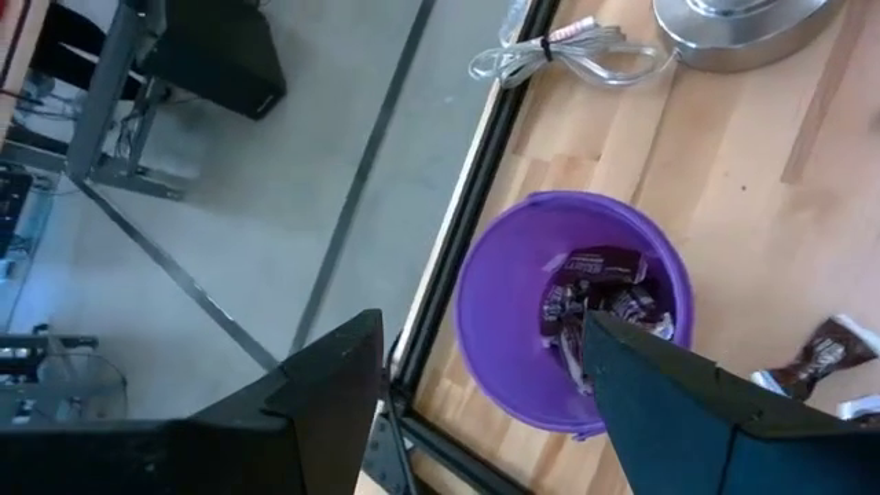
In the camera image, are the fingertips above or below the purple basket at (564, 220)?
Below.
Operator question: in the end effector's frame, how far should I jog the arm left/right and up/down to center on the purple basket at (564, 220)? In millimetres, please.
Right 75 millimetres / down 32 millimetres.
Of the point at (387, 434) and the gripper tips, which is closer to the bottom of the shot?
The point at (387, 434).
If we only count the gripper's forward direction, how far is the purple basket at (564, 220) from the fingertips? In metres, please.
Around 0.211 metres.
